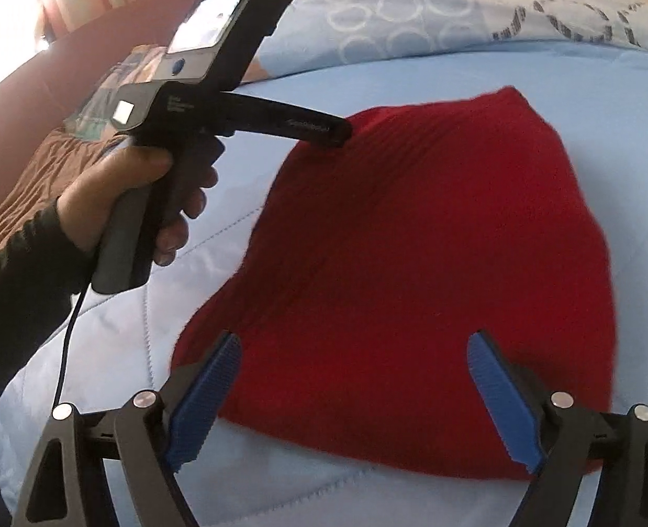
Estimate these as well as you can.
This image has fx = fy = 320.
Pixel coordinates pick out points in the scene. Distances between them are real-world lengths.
Measured point to point, the spot at pixel x=443, y=293 and the spot at pixel x=449, y=472 are 80mm apart.
A straight line from the spot at pixel x=330, y=420 to the spot at pixel x=132, y=128 would be 165mm long.
Looking through the camera, the spot at pixel x=336, y=74 is about 537mm away.
In this image, the depth of the spot at pixel x=330, y=420 is roughly 125mm.
Straight-line distance, the spot at pixel x=336, y=74 to the spot at pixel x=347, y=491: 621mm.
Of the spot at pixel x=202, y=296 and the spot at pixel x=449, y=472, the shallower in depth is the spot at pixel x=449, y=472.
